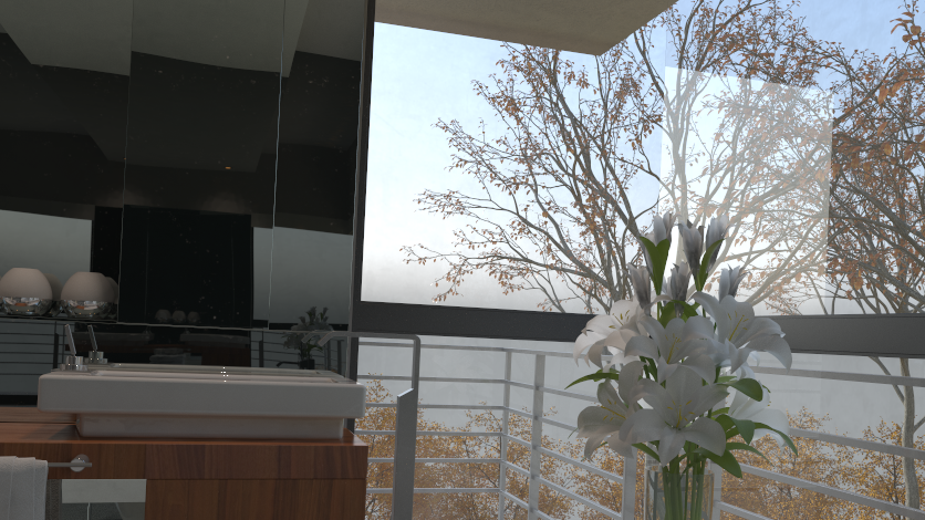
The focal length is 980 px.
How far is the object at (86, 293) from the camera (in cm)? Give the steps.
Edge pixels: (60, 295), (118, 295)
True span ≈ 16.0 cm
Apparent span = 118 - 60 = 58 px
Depth = focal length * true span / apparent span = 980 * 16.0 / 58 = 270.3 cm
